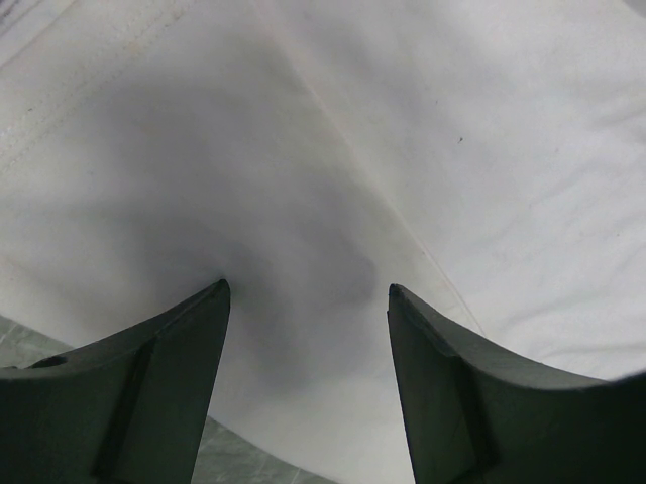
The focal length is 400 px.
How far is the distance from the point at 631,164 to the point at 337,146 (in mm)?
164

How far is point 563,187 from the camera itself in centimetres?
19.1

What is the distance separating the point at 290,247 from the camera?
155mm

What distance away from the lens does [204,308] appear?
122mm

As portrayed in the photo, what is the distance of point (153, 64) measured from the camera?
116mm

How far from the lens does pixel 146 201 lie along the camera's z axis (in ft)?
0.427

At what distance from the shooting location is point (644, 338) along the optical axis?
0.277 m

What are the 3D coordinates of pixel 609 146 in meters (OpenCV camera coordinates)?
(0.141, -0.048, 0.191)

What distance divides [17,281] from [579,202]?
0.800 feet

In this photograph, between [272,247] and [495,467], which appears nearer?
[495,467]

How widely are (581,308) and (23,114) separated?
11.15 inches

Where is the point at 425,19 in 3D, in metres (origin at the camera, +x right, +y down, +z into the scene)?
(0.036, -0.079, 0.137)

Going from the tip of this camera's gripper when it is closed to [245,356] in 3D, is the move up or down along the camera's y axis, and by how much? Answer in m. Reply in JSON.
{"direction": "down", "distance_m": 0.030}

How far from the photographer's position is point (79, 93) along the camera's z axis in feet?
0.368

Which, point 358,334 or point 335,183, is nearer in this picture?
point 335,183

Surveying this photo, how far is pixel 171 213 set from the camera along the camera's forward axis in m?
0.134

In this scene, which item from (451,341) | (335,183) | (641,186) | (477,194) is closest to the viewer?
(451,341)

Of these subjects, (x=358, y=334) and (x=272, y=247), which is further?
(x=358, y=334)

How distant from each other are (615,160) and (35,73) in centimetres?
24.3

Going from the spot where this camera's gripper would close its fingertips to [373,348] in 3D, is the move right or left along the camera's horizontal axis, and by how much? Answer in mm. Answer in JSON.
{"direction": "right", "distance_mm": 31}

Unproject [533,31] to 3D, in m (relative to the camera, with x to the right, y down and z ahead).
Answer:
(0.083, -0.083, 0.153)

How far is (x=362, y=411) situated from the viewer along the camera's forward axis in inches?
8.16

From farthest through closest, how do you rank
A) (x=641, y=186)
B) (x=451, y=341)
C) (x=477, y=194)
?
(x=641, y=186), (x=477, y=194), (x=451, y=341)

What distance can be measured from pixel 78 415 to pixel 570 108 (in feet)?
0.676

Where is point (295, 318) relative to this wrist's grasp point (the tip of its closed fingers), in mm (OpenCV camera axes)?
(-5, 14, 20)

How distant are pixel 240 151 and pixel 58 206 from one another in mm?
59

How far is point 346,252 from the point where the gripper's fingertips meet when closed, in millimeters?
26
